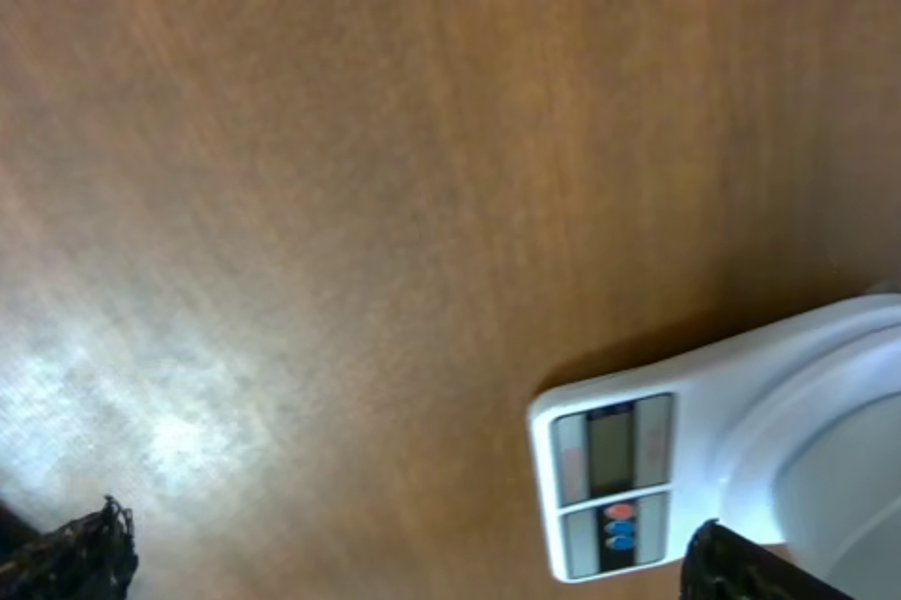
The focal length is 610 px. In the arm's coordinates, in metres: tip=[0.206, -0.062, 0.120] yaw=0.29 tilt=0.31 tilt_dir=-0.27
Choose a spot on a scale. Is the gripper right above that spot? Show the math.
Scale: pixel (810, 432)
Where the gripper would land: (311, 209)
Gap right in the picture ≈ 0.210 m
Gap up in the picture ≈ -0.110 m
Picture right, in the arm's axes = (cos(yaw), sin(yaw)) = (cos(0.29), sin(0.29)) = (0.958, 0.286)
Picture up, in the arm's axes = (-sin(yaw), cos(yaw)) = (-0.286, 0.958)
Move = gap right × picture right + gap up × picture up = 0.210 × (0.958, 0.286) + (-0.110) × (-0.286, 0.958) = (0.233, -0.045) m
Target = tip + move = (0.206, -0.062) + (0.233, -0.045) = (0.439, -0.107) m
Length of the move = √(0.233² + (-0.045)²) = 0.237 m
Lined up (within 0.02 m)? 0.237 ≥ 0.02, so no
